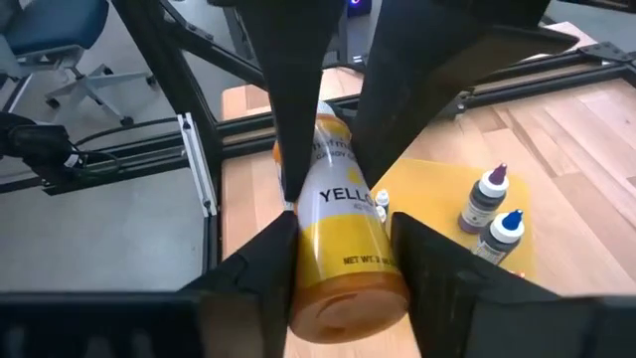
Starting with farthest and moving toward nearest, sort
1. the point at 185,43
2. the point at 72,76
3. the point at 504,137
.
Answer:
the point at 72,76 → the point at 504,137 → the point at 185,43

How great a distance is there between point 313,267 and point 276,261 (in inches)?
0.65

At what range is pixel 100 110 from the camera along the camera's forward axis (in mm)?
2099

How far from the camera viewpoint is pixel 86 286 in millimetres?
1350

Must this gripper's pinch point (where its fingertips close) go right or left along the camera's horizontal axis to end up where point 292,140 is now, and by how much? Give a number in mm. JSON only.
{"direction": "left", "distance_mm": 18}

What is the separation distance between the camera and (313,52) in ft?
0.270

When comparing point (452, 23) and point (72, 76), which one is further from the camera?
point (72, 76)

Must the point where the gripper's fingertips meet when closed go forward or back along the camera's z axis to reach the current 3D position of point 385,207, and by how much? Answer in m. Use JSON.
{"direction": "forward", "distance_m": 0.315}

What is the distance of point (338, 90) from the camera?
2.054ft

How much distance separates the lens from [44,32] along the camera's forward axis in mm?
1630

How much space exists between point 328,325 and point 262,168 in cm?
45.1

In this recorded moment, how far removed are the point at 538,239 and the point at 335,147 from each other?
0.406 meters

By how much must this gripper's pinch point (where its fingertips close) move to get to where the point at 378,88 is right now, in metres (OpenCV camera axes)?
(0.010, -0.049, 0.000)

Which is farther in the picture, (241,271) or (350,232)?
(350,232)

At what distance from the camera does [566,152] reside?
48.0cm

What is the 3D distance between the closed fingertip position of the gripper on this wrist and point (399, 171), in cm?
39.0

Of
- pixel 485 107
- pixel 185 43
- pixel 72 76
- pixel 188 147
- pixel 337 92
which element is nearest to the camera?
pixel 185 43

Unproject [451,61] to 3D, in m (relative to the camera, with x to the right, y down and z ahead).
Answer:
(0.037, -0.032, 0.089)

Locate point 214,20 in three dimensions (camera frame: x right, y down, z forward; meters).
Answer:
(-0.726, -1.105, 2.257)

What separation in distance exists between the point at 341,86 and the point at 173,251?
3.754 feet

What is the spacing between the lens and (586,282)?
0.366 metres

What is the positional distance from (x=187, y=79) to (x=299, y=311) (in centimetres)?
41.5

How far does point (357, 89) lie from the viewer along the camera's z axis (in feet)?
2.039

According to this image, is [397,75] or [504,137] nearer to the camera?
[397,75]

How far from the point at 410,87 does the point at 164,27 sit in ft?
1.209

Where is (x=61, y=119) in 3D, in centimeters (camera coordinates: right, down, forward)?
(-167.0, -37.3, 207.8)

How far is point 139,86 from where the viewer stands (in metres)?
2.235
